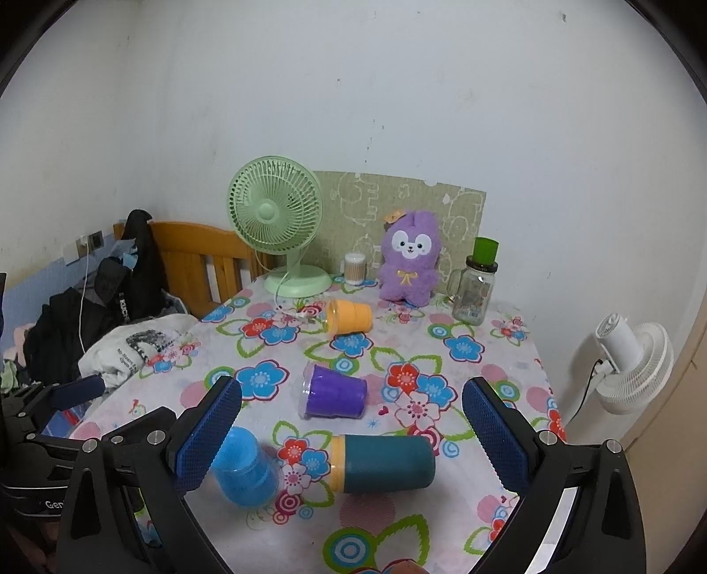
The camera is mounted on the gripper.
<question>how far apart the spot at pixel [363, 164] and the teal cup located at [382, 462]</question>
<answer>I get 632 mm.</answer>
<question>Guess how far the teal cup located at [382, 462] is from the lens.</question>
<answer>Close to 233 mm.</answer>
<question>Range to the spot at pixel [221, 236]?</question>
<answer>775 mm from the camera.</answer>
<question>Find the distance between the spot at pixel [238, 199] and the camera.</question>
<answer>Somewhere near 516 mm.</answer>
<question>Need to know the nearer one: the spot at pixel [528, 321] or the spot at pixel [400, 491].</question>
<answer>Should be the spot at pixel [400, 491].</answer>
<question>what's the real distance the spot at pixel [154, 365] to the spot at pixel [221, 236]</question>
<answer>I get 509 mm.</answer>
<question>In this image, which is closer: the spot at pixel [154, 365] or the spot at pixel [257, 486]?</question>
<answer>The spot at pixel [257, 486] is closer.</answer>
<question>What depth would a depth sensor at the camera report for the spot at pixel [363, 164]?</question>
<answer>The spot at pixel [363, 164] sits about 618 mm away.</answer>
